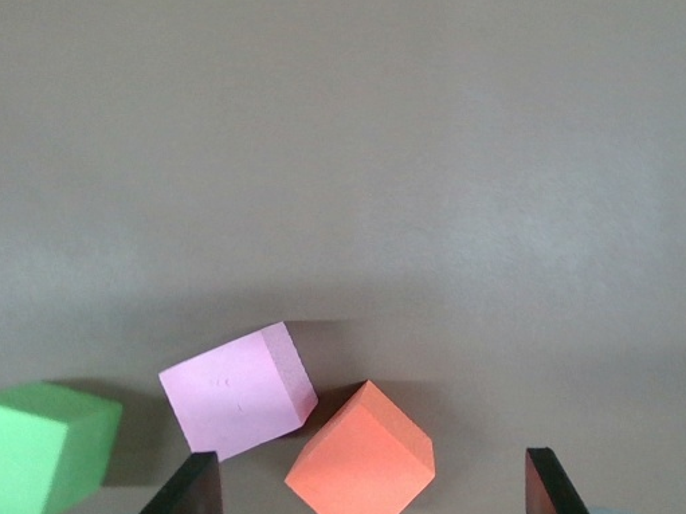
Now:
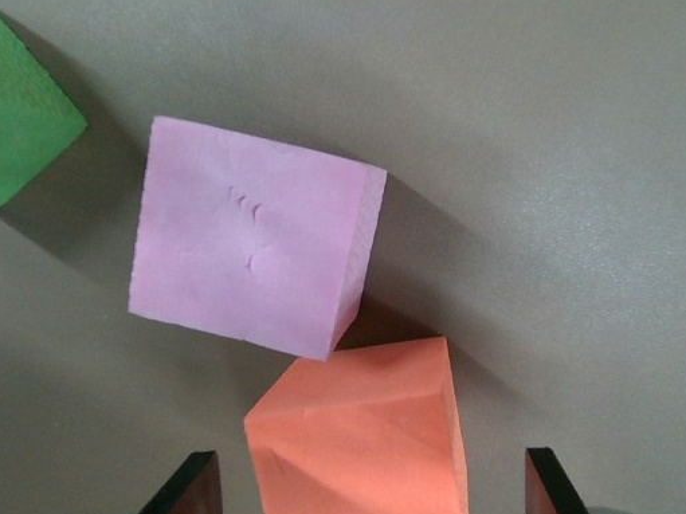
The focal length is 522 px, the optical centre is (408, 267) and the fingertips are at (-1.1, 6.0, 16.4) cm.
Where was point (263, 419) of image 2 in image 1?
[293, 473]
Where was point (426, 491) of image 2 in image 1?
[387, 453]
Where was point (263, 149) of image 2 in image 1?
[211, 355]
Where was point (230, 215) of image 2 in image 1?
[217, 392]
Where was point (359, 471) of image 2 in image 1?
[351, 465]
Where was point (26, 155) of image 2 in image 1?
[102, 440]
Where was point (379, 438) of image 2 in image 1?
[349, 443]
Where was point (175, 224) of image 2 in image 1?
[196, 414]
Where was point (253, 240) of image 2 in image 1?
[234, 396]
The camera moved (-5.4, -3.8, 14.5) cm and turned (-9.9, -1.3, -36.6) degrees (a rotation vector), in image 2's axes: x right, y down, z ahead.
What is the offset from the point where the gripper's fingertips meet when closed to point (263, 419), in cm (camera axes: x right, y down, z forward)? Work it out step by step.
Match in image 1: (293, 473)
Lens distortion: small
Without the rotation = (293, 473) rotated by (9.9, 1.3, 36.6) degrees = (240, 280)
Shift in y = 280 - 419 = -139 px
Pixels from centre = 280 - 267 = 13 px
Depth = (focal length * move down - pixels from centre * move ahead) / shift = (522 * (-3.8) - 13 * 14.5) / (-139) = (-1983.6 - 188.5) / (-139) = -2172.1 / (-139) = 15.6 cm
Right of the camera = (x - centre x) * depth / focal length = (263 - 408) * 15.6 / 522 = -4.3 cm
Down from the camera = (y - centre y) * depth / focal length = (419 - 267) * 15.6 / 522 = 4.5 cm
Offset = (right, down, depth) - fingertips = (-4.3, 4.5, 15.6) - (-1.1, 6.0, 16.4) = (-3.2, -1.5, -0.8) cm
Between the fingers? maybe
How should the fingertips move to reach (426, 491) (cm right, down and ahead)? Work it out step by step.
Match in image 1: (387, 453)
Lens distortion: small
Without the rotation = (387, 453) rotated by (9.9, 1.3, 36.6) degrees = (324, 319)
Shift in y = 319 - 491 = -172 px
Pixels from centre = 319 - 267 = 52 px
Depth = (focal length * move down - pixels from centre * move ahead) / shift = (522 * (-3.8) - 52 * 14.5) / (-172) = (-1983.6 - 754) / (-172) = -2737.6 / (-172) = 15.9 cm
Right of the camera = (x - centre x) * depth / focal length = (426 - 408) * 15.9 / 522 = 0.5 cm
Down from the camera = (y - centre y) * depth / focal length = (491 - 267) * 15.9 / 522 = 6.8 cm
Offset = (right, down, depth) - fingertips = (0.5, 6.8, 15.9) - (-1.1, 6.0, 16.4) = (1.6, 0.8, -0.5) cm
Between the fingers? yes
